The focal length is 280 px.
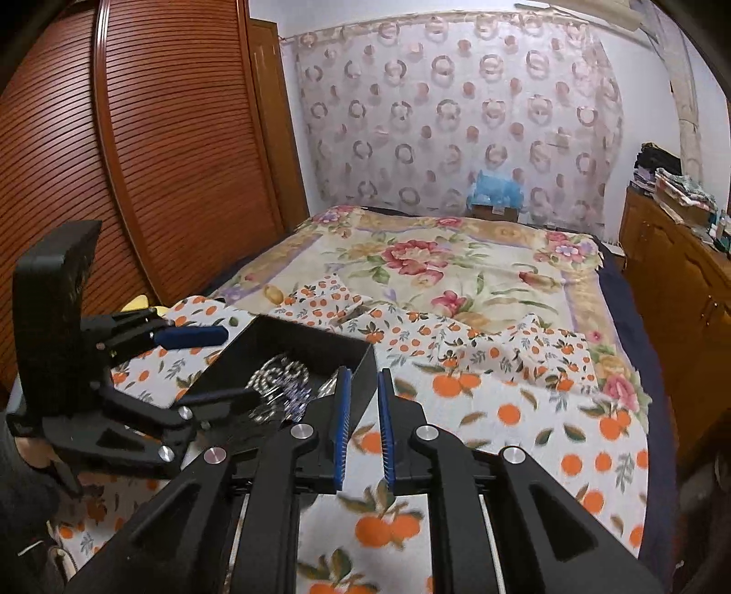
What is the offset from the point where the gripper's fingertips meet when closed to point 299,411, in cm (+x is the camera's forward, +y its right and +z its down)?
(9.3, -5.5, 5.0)

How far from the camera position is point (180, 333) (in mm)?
178

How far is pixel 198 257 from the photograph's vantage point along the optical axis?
937mm

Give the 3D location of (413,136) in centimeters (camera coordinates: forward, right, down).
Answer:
(165.7, 34.1, -117.7)

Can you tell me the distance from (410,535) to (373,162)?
2132mm

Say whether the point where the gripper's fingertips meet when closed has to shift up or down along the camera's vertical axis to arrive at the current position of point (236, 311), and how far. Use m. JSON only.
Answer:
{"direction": "up", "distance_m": 0.032}

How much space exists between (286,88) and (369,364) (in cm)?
230.5

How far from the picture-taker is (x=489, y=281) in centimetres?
85.0

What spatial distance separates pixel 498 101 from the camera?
127.1 centimetres

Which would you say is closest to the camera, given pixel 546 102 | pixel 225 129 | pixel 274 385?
pixel 274 385

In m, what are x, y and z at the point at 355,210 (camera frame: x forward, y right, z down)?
(1.385, -0.043, -0.499)

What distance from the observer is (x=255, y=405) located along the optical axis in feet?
0.505

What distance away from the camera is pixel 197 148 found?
79.6cm

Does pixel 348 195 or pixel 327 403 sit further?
pixel 348 195

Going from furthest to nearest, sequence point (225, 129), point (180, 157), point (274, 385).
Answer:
point (225, 129), point (180, 157), point (274, 385)

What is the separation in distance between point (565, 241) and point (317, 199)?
6.302 feet

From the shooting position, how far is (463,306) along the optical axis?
29.98 inches

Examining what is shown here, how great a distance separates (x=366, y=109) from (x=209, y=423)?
211.3 cm

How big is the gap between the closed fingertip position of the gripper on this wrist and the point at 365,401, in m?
0.111

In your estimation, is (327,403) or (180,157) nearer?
(327,403)

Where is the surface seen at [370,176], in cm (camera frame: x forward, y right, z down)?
(196.7, 4.7, -99.5)

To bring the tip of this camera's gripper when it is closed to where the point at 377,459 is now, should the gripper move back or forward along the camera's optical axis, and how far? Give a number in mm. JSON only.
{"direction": "forward", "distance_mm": 70}

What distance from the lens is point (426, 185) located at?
1847mm

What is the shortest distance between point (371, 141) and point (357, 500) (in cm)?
210.7

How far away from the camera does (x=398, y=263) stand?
39.49 inches

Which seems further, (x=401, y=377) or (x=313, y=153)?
(x=313, y=153)

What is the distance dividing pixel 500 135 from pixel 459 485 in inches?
78.14
